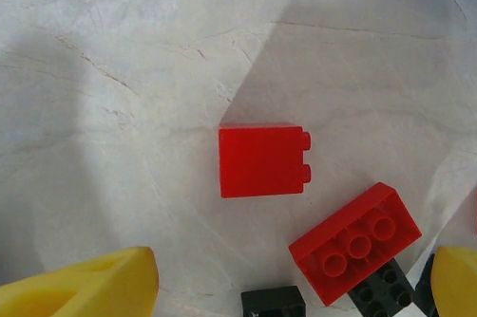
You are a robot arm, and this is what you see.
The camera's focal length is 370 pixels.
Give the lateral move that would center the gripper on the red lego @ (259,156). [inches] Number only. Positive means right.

-0.6

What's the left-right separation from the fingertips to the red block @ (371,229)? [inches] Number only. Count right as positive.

1.6

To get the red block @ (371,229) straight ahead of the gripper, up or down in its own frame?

down

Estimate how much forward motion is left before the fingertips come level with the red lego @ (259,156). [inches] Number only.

3.1

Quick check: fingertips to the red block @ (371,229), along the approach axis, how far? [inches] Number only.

3.3

